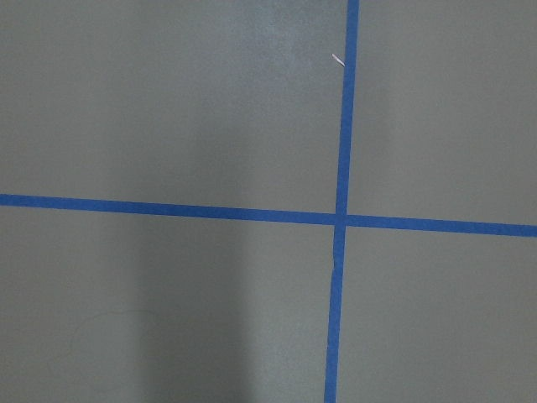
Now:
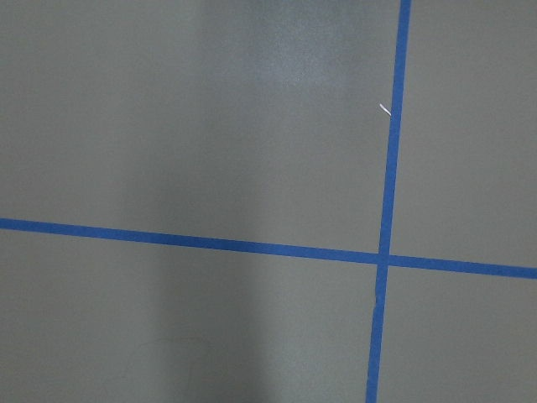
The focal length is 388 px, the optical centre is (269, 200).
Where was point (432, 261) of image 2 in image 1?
[392, 219]
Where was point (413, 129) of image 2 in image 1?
[368, 81]
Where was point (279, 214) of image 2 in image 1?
[229, 176]
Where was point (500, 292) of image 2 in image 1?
[464, 250]
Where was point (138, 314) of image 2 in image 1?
[82, 287]
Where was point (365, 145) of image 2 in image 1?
[318, 99]
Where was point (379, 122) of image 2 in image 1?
[333, 74]
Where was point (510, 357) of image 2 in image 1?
[476, 317]
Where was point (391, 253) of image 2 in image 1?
[348, 212]
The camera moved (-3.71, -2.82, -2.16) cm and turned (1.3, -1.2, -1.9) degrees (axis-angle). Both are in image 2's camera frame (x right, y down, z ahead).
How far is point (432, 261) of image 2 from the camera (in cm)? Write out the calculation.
In image 1: (392, 219)
Lens distortion: small
With the camera's turn undone = (392, 219) rotated by (-1.3, 1.2, 1.9) degrees = (400, 232)
Disparity in x = 400 − 432 = -32 px
Pixels from centre = 400 − 269 = 131 px
Depth = (focal length × move right − pixels from centre × move ahead) / disparity = (388 × (-3.71) − 131 × (-2.16)) / (-32) = (-1439.48 − (-282.96)) / (-32) = -1156.52 / (-32) = 36.1 cm
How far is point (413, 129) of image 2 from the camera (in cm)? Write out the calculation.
In image 1: (368, 81)
Lens distortion: small
With the camera's turn undone = (368, 81) rotated by (-1.3, 1.2, 1.9) degrees = (380, 93)
Disparity in y = 93 − 129 = -36 px
Pixels from centre = 93 − 200 = -107 px
Depth = (focal length × move down − pixels from centre × move ahead) / disparity = (388 × (-2.82) − (-107) × (-2.16)) / (-36) = (-1094.16 − 231.12) / (-36) = -1325.28 / (-36) = 36.8 cm
